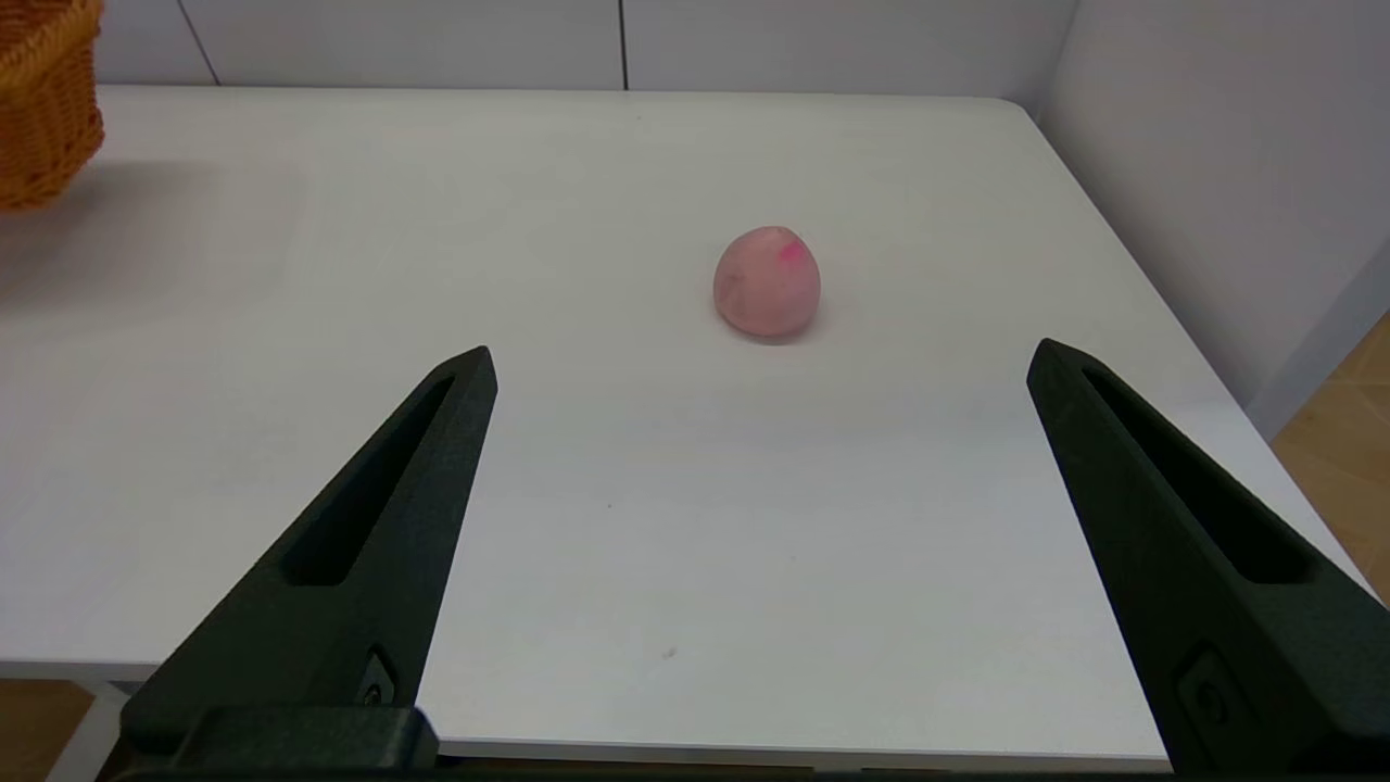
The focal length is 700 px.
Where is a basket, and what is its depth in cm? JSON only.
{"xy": [45, 98], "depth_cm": 42.5}
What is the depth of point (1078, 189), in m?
0.523
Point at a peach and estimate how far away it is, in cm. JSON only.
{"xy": [765, 279], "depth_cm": 37.1}
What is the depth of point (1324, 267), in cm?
33.9
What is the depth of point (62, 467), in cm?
32.2
